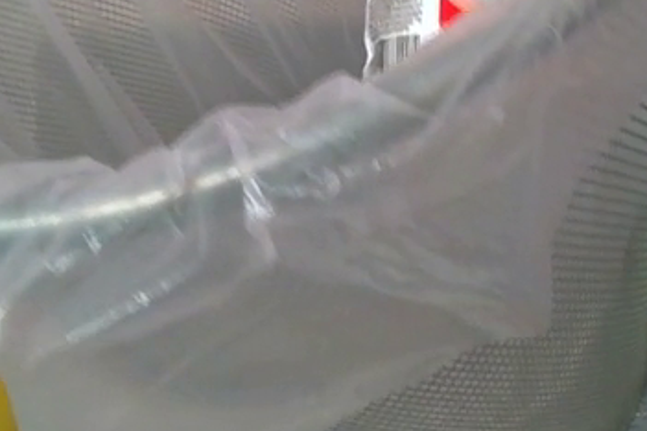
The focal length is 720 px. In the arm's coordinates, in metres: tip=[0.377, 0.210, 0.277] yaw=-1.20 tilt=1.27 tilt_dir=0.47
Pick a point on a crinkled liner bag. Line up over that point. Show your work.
Crinkled liner bag: at (327, 258)
Going straight down, the gripper lands: below the image
Error right in the image ~ -0.007 m
Error up in the image ~ 0.025 m
Image right, in the arm's axes = (cos(yaw), sin(yaw)) = (cos(-1.20), sin(-1.20)) = (0.362, -0.932)
Image up, in the arm's axes = (-sin(yaw), cos(yaw)) = (0.932, 0.362)
Move = error right * image right + error up * image up = -0.007 * (0.362, -0.932) + 0.025 * (0.932, 0.362) = (0.021, 0.016) m
Goal = tip + move = (0.377, 0.210) + (0.021, 0.016) = (0.398, 0.226) m
Length of the move = sqrt(0.021**2 + 0.016**2) = 0.026 m
Lined up before the move (within 0.02 m)? 0.026 >= 0.02, so no
